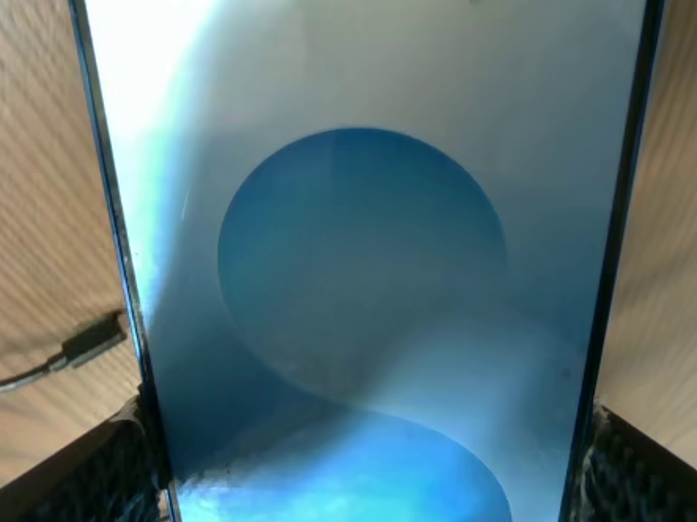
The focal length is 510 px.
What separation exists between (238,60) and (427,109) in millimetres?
26

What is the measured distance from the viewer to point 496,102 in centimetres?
6.9

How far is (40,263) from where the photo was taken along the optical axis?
183 millimetres

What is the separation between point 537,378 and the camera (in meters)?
0.085

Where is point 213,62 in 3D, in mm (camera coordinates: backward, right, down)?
(-69, -18, -27)

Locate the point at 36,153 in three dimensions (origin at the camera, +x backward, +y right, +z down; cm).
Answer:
(-15.2, -9.1, -3.2)

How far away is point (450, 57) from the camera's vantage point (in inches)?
2.66

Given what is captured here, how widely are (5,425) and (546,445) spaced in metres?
0.265

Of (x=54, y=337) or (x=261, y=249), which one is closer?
(x=261, y=249)

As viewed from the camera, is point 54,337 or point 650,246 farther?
point 650,246

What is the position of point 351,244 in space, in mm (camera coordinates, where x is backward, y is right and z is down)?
(-78, 1, -3)

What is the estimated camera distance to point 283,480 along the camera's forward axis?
0.309ft

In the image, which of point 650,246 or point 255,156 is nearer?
point 255,156

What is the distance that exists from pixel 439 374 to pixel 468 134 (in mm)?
39

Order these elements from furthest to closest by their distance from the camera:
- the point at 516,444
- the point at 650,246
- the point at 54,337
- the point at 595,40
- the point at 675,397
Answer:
the point at 675,397 > the point at 650,246 > the point at 54,337 > the point at 516,444 > the point at 595,40

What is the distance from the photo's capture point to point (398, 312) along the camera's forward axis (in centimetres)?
8.1

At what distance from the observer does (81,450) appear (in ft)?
0.254

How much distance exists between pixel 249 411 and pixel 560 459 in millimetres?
56

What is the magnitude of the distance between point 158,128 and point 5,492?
0.167ft

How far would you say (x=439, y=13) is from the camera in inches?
2.59

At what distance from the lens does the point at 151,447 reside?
9.5 centimetres

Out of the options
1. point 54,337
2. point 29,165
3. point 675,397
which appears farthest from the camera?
point 675,397
